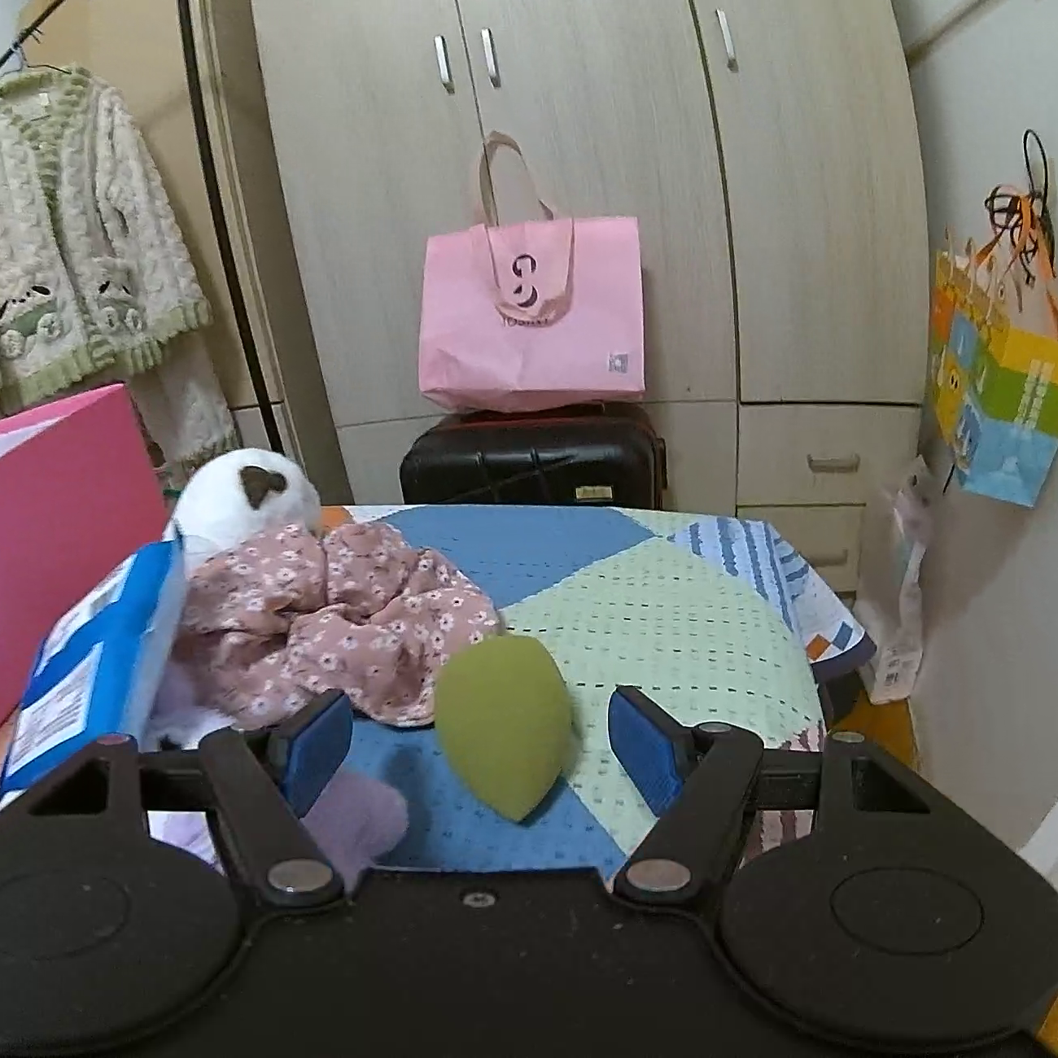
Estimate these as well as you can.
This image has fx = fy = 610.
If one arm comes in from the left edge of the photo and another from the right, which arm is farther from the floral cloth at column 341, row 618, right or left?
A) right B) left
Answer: A
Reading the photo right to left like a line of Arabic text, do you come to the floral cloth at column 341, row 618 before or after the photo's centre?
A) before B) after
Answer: B
